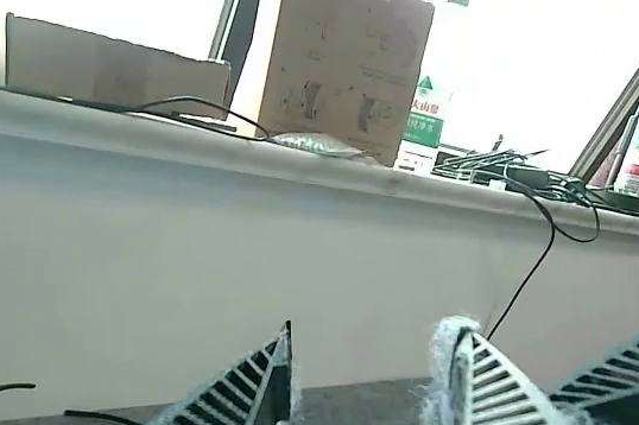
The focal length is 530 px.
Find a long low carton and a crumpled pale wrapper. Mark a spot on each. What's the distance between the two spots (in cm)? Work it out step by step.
Long low carton: at (94, 65), depth ~ 40.2 cm
Crumpled pale wrapper: at (314, 144), depth ~ 51.5 cm
Gap across the image ~ 16.6 cm
Depth gap = 51.5 - 40.2 = 11.3 cm
Distance = sqrt(gap across the image**2 + depth gap**2) = sqrt(16.6**2 + 11.3**2) = 20.1 cm
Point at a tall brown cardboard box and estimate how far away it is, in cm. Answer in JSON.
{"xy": [337, 57], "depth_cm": 50.0}
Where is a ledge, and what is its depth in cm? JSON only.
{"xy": [55, 108], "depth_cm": 40.2}
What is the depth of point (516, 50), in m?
0.996
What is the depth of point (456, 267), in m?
0.683
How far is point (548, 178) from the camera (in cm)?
70.9
